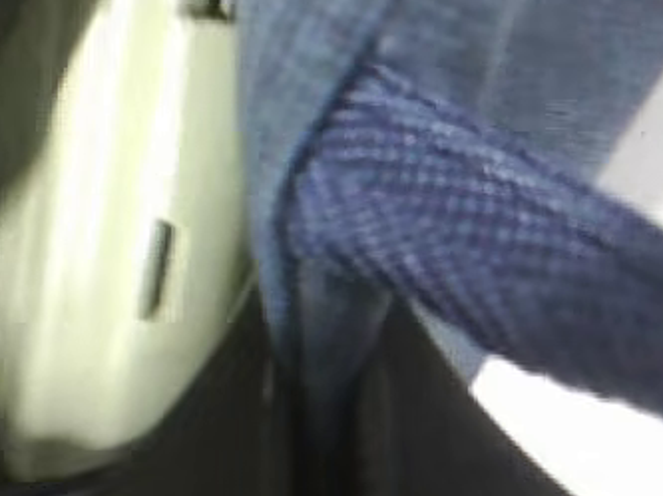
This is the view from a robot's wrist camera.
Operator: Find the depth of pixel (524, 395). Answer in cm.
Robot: 26.5cm
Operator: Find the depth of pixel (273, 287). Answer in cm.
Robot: 10.2cm
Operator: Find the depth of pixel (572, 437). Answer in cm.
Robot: 26.1cm
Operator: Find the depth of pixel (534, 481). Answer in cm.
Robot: 7.8cm
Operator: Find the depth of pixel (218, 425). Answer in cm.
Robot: 8.5cm
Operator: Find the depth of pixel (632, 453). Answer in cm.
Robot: 25.6cm
